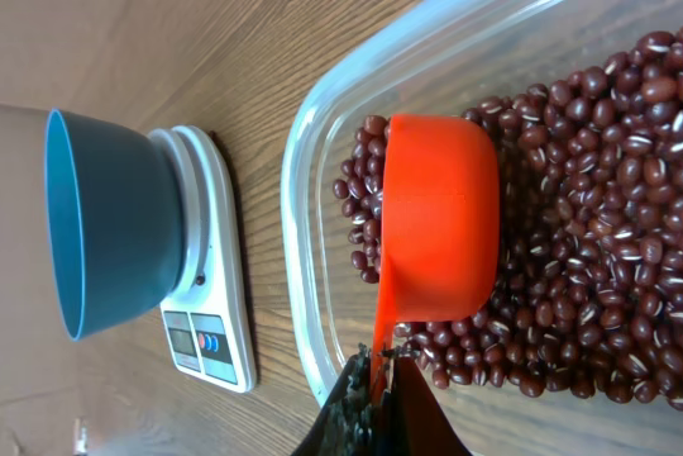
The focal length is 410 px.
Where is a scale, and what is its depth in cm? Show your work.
Location: (203, 308)
Endpoints: (180, 125), (214, 383)
Size in the image = sqrt((214 - 180)^2 + (383 - 125)^2) = 260 px
True size: about 21.5 cm
Depth = focal length * true size / size in the image = 410 * 21.5 / 260 = 33.9 cm
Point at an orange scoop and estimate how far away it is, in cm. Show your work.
Location: (442, 176)
Endpoints: (382, 246), (498, 254)
Size in the image = sqrt((498 - 382)^2 + (254 - 246)^2) = 116 px
True size: about 3.3 cm
Depth = focal length * true size / size in the image = 410 * 3.3 / 116 = 11.7 cm
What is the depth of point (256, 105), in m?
0.30
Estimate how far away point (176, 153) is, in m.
0.31
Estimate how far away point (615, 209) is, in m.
0.12
